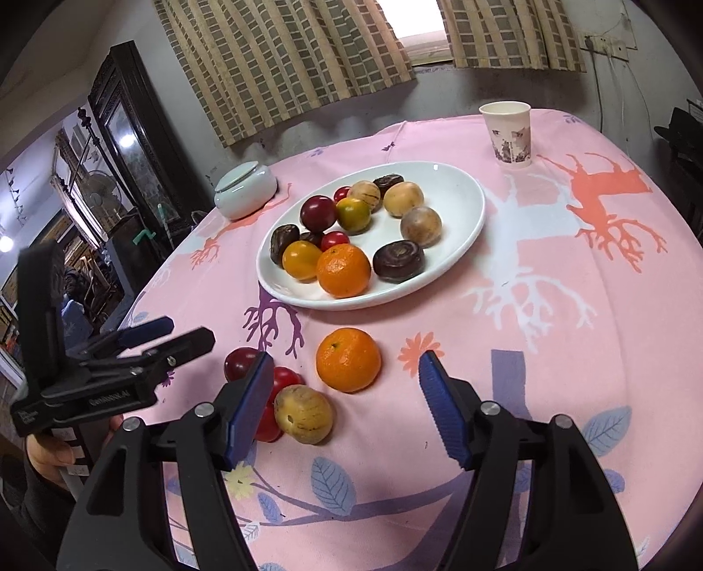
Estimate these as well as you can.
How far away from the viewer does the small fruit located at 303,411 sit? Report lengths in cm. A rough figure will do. 15
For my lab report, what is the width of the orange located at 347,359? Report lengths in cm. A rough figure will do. 4
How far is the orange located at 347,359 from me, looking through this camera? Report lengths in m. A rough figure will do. 0.17
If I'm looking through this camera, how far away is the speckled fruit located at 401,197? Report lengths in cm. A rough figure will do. 27
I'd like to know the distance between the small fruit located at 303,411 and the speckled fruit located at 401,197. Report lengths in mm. 227
